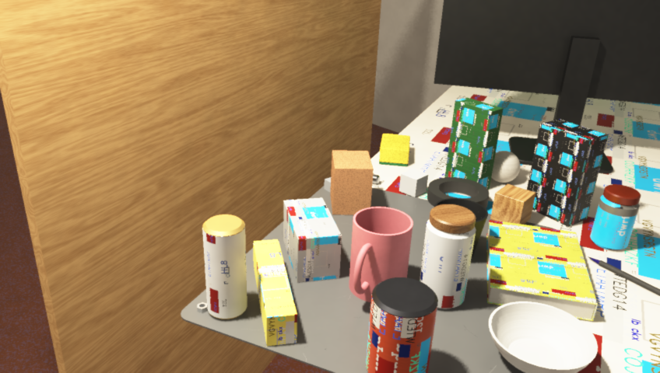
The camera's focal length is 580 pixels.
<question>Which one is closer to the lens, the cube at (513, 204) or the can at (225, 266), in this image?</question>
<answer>can</answer>
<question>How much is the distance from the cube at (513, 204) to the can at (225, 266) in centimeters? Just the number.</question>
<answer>54.5</answer>
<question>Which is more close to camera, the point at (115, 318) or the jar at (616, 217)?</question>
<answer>jar at (616, 217)</answer>
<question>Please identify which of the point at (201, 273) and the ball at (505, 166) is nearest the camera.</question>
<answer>ball at (505, 166)</answer>
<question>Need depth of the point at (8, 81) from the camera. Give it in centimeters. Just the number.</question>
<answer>84.4</answer>
